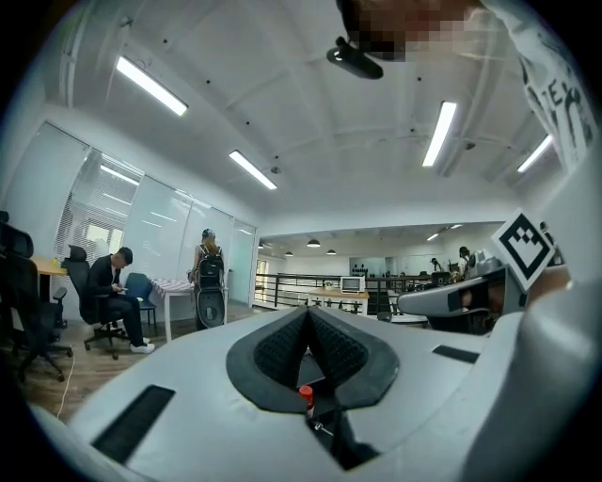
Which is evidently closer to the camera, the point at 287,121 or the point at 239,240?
the point at 287,121

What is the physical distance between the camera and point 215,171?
2775 millimetres

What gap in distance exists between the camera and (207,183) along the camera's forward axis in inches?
103.12

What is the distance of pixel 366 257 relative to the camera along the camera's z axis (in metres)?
4.721

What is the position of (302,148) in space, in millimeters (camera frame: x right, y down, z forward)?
(-47, -2033, 2856)

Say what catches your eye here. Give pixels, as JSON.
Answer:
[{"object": "bottle", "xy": [306, 396]}]

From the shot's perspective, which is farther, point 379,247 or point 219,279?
point 379,247

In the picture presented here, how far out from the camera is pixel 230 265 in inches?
152.53

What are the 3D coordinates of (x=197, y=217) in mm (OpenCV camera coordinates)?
(-2164, -426, 2446)

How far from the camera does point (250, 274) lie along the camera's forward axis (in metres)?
3.767

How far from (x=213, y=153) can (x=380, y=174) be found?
409.4 centimetres

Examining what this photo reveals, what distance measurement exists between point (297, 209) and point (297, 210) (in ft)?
0.093

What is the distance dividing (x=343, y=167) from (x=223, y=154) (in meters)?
2.912

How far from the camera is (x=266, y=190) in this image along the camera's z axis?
4155 millimetres

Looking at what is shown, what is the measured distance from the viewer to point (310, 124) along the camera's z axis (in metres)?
2.292

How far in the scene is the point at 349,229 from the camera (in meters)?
3.277

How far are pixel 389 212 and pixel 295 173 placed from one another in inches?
102.27

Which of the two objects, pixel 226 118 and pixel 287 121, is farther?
pixel 287 121
